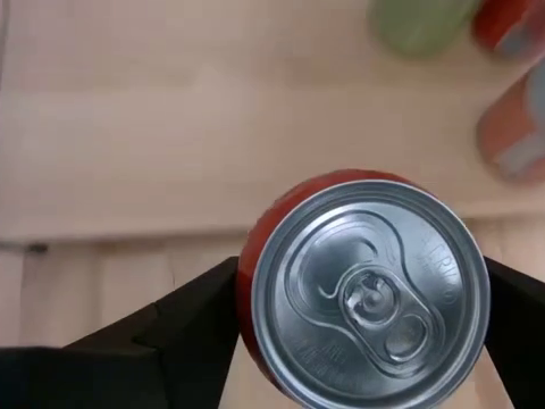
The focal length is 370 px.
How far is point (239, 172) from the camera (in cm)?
23.7
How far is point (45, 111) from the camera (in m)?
0.229
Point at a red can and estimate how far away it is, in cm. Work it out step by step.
Pixel: (363, 295)
Opposite edges: (236, 288), (488, 288)
Apparent span = 488 - 236 = 252 px
True span: about 6.3 cm
Depth = focal length * true span / apparent span = 370 * 6.3 / 252 = 9.2 cm
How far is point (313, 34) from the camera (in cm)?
26.5
